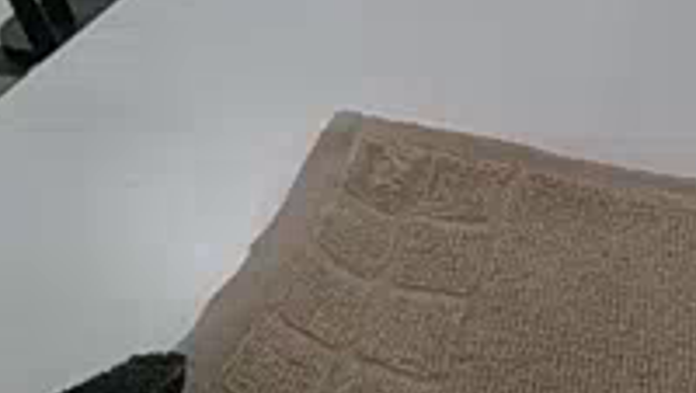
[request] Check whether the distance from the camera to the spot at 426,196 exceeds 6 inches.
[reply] Yes
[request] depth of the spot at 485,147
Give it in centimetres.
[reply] ~28.5 centimetres
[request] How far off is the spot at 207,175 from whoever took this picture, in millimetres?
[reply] ~301 millimetres
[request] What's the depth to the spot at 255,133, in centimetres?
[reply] ~31.5 centimetres
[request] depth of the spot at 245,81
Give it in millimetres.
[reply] ~346 millimetres
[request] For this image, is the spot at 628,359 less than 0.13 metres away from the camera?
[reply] No
